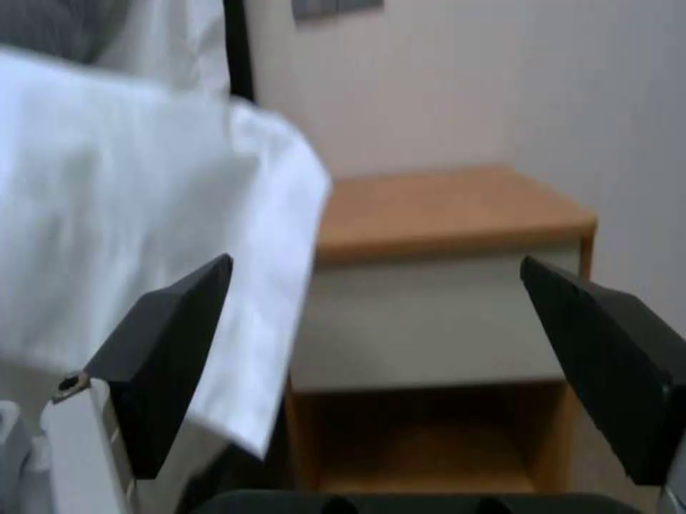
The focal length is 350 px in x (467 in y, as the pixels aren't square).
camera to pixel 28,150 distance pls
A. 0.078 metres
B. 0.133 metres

B

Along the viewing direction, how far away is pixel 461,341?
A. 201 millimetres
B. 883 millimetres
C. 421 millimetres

C

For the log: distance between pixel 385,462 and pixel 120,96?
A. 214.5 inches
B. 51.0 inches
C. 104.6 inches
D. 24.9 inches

D

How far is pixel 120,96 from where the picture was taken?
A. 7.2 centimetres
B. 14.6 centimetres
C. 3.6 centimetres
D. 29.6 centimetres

B

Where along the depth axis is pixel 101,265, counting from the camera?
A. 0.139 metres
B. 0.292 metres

A

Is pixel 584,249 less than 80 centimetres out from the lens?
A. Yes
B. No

A

